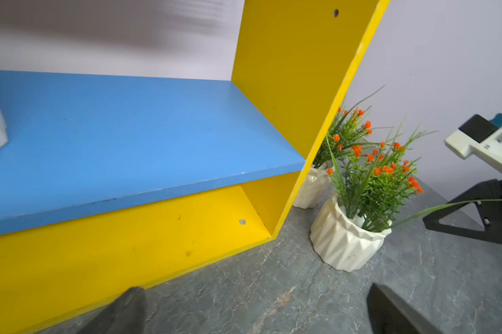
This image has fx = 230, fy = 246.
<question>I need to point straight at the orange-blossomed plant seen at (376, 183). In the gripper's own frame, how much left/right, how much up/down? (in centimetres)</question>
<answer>right: 15.3cm / down: 5.3cm</answer>
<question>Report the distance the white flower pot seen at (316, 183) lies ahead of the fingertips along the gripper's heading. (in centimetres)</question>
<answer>26.6cm</answer>
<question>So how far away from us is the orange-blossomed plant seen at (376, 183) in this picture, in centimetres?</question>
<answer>28.2cm</answer>
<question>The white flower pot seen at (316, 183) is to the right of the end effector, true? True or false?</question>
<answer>true</answer>
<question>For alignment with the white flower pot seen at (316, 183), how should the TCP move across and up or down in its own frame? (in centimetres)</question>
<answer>right: 10.7cm / down: 10.1cm</answer>
